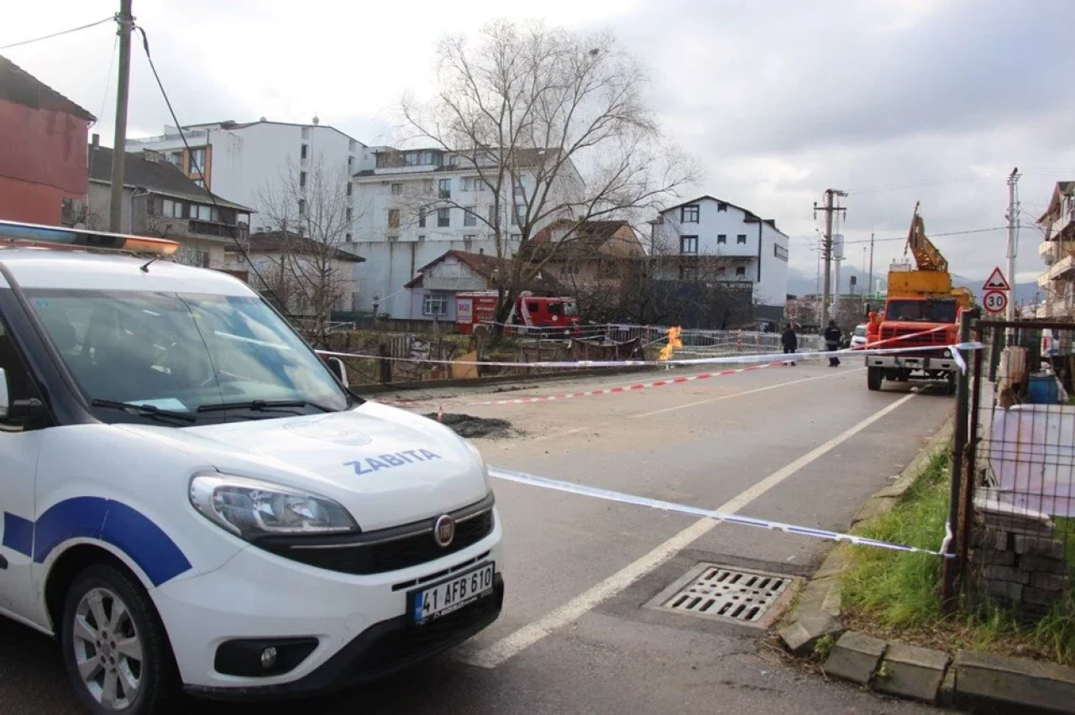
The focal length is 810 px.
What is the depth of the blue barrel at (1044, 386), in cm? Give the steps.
Endpoints: (1026, 388), (1058, 388)
Physical size ≈ 23.2 cm
Size in the image = 1058 - 1026 = 32 px
Depth = focal length * physical size / size in the image = 810 * 23.2 / 32 = 587.2 cm
